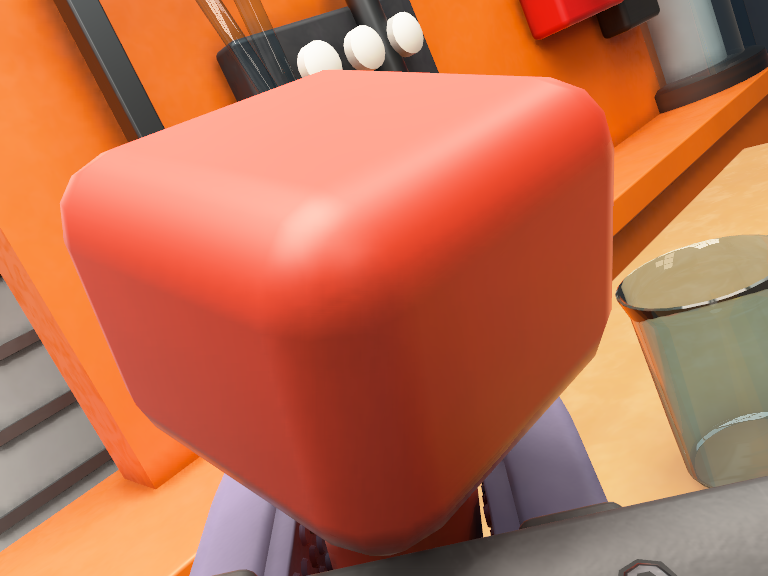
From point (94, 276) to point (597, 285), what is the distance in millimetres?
50

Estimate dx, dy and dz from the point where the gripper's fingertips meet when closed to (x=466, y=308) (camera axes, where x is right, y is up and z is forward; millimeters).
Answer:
(4, 8, -100)

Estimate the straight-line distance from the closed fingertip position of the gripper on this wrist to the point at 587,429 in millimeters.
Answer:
490

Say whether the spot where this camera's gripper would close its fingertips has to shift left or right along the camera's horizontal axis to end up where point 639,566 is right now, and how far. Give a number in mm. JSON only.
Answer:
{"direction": "right", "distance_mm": 18}

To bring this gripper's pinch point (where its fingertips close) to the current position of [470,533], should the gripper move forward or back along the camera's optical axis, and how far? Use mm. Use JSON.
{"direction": "back", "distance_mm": 65}

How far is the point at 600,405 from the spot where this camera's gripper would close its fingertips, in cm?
51.8

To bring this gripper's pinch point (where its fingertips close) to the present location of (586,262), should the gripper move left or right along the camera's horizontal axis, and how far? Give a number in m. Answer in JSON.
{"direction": "right", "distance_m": 0.017}

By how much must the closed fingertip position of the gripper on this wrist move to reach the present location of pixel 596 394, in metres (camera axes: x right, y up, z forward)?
(0.199, -0.091, 0.491)

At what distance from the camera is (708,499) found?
0.060 m

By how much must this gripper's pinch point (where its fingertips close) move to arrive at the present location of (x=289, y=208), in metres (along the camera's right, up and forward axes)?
(-0.009, 0.015, -0.105)

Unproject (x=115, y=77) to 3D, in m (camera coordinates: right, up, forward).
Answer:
(-0.335, 0.263, 0.845)

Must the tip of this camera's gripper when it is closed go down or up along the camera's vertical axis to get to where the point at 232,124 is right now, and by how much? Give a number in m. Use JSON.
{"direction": "up", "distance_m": 0.026}

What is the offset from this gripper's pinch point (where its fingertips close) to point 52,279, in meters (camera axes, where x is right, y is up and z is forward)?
(-0.414, 0.020, 0.688)

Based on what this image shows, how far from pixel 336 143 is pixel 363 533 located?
0.032 meters

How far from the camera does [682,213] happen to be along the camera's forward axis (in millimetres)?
1024

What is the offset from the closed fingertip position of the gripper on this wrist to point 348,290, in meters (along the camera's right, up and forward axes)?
(-0.005, 0.010, -0.108)

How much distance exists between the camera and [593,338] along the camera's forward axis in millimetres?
72

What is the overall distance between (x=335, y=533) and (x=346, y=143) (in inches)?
1.29

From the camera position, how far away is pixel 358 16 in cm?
111.0

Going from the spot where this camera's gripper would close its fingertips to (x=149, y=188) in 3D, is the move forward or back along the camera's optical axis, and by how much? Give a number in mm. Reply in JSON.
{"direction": "back", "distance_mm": 95}
